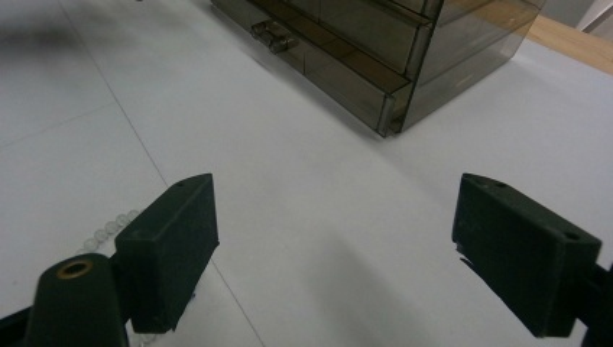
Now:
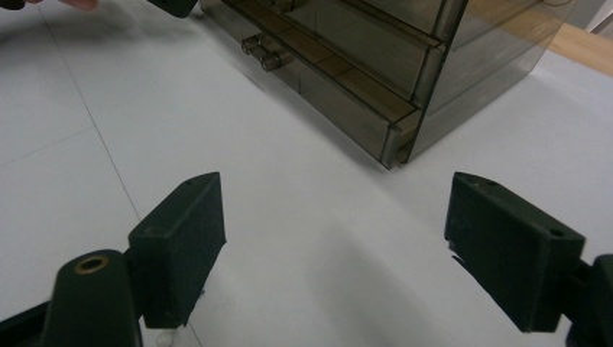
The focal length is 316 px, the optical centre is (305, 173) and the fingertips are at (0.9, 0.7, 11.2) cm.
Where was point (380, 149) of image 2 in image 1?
[376, 119]
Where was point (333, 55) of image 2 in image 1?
[336, 39]
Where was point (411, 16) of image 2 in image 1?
out of view
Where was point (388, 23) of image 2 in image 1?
[383, 6]
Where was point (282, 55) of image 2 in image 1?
[289, 39]
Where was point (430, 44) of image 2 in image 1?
[420, 22]
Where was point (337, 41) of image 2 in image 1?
[339, 25]
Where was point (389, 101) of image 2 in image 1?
[385, 76]
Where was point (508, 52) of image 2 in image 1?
[488, 37]
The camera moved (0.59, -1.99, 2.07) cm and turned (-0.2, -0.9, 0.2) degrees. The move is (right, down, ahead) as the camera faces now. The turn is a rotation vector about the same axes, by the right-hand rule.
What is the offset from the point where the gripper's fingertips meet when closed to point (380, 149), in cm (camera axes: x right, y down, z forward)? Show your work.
Same point in image 1: (376, 119)
Lens distortion: small
Without the rotation = (376, 119) rotated by (0.2, 0.9, -0.2) degrees = (381, 117)
Parallax in y = 117 - 149 = -32 px
Pixels from centre = 117 - 173 = -56 px
Depth = (focal length × move down - pixels from centre × move ahead) / parallax = (316 × (-1.99) - (-56) × 2.07) / (-32) = (-628.84 - (-115.92)) / (-32) = -512.92 / (-32) = 16.0 cm
Right of the camera = (x - centre x) × depth / focal length = (380 - 305) × 16.0 / 316 = 3.8 cm
Down from the camera = (y - centre y) × depth / focal length = (149 - 173) × 16.0 / 316 = -1.2 cm
From the fingertips = (right, down, depth) - fingertips = (3.8, -1.2, 16.0) - (0.9, 0.7, 11.2) = (2.9, -1.9, 4.8) cm
Would the fingertips close on that exact spot? no
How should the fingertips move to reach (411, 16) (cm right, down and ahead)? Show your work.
Same point in image 1: out of view, so can't triangulate
Depth by eye ≈ 12.4 cm
Right of the camera = (x - centre x) × depth / focal length = (411 - 305) × 12.4 / 316 = 4.2 cm
Down from the camera = (y - centre y) × depth / focal length = (16 - 173) × 12.4 / 316 = -6.2 cm
From the fingertips = (right, down, depth) - fingertips = (4.2, -6.2, 12.4) - (0.9, 0.7, 11.2) = (3.3, -6.9, 1.2) cm
Would the fingertips close on that exact spot? no
